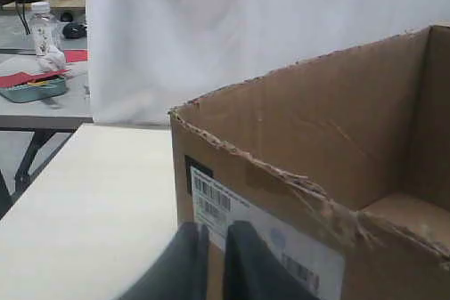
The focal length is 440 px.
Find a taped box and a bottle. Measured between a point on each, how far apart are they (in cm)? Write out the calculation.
Taped box: pixel (360, 156), depth ≈ 43.8 cm
Bottle: pixel (44, 27), depth ≈ 103.0 cm
Offset in the image plane ≈ 62.6 cm
Depth offset = 103.0 − 43.8 = 59.2 cm
Straight-line distance = √(offset in the image plane² + depth offset²) = √(62.6² + 59.2²) = 86.2 cm
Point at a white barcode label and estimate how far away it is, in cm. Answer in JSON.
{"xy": [315, 264], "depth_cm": 17.9}
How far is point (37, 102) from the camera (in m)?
0.81
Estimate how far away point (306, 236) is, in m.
0.18
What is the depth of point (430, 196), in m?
0.48
